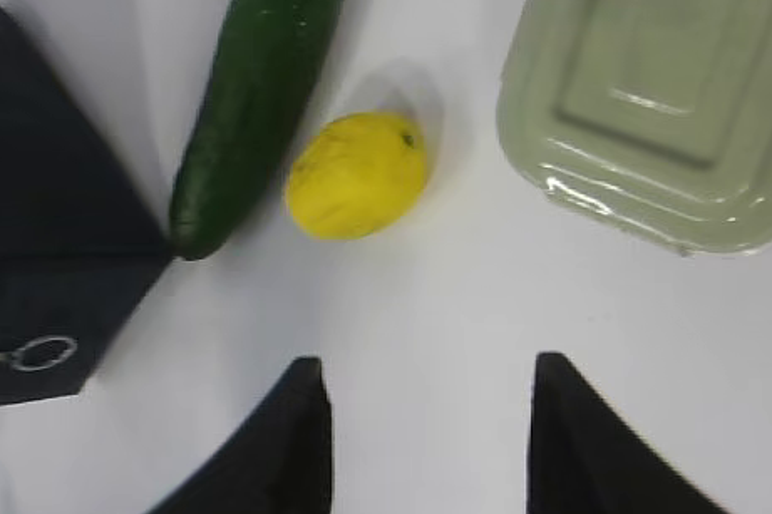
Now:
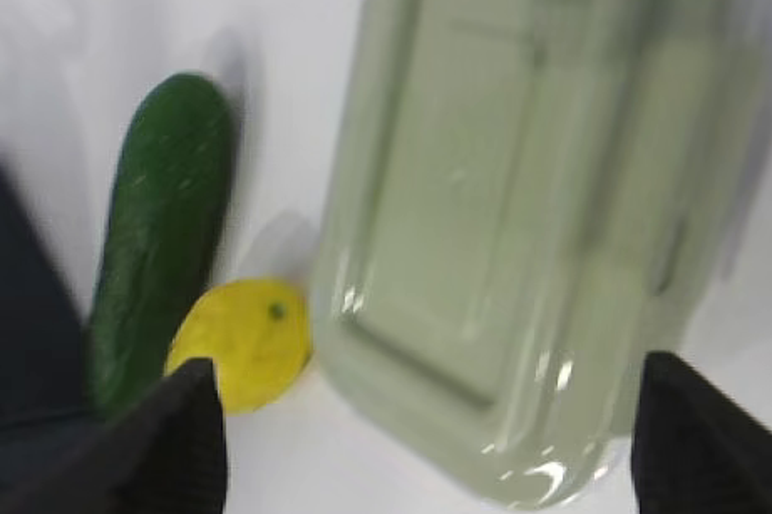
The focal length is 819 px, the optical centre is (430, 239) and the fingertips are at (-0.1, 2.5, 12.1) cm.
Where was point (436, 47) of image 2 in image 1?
out of view
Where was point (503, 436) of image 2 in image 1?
[723, 189]
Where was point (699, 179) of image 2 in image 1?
out of view
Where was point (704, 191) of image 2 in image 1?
out of view
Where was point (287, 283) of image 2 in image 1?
[405, 121]
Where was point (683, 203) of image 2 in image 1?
out of view
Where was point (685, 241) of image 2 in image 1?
out of view
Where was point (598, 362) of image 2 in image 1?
out of view
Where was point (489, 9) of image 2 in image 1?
out of view
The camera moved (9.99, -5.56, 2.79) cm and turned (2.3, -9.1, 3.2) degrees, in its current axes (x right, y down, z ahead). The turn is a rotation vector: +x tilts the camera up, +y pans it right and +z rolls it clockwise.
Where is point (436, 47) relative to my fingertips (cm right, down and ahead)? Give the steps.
In image 1: out of view, so can't triangulate
Depth ≈ 20.1 cm
Right of the camera = (x - centre x) * depth / focal length = (436 - 430) * 20.1 / 819 = 0.1 cm
Down from the camera = (y - centre y) * depth / focal length = (47 - 239) * 20.1 / 819 = -4.7 cm
Offset = (right, down, depth) - fingertips = (0.1, -4.7, 20.1) - (-0.1, 2.5, 12.1) = (0.2, -7.2, 8.0) cm
Would the fingertips close on that exact spot? no
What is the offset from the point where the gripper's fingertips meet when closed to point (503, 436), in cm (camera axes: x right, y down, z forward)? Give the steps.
In image 1: (723, 189)
Lens distortion: small
Corrected for the turn = (723, 189) rotated by (-2.3, 9.1, -3.2) degrees = (876, 198)
Shift in x = 876 - 503 = 373 px
Pixels from centre = 876 - 430 = 446 px
Depth = (focal length * move right - pixels from centre * move ahead) / shift = (819 * 9.99 - 446 * 2.79) / 373 = (8181.81 - 1244.34) / 373 = 6937.47 / 373 = 18.6 cm
Right of the camera = (x - centre x) * depth / focal length = (503 - 430) * 18.6 / 819 = 1.7 cm
Down from the camera = (y - centre y) * depth / focal length = (436 - 239) * 18.6 / 819 = 4.5 cm
Offset = (right, down, depth) - fingertips = (1.7, 4.5, 18.6) - (-0.1, 2.5, 12.1) = (1.8, 2.0, 6.5) cm
Would the fingertips close on that exact spot? no
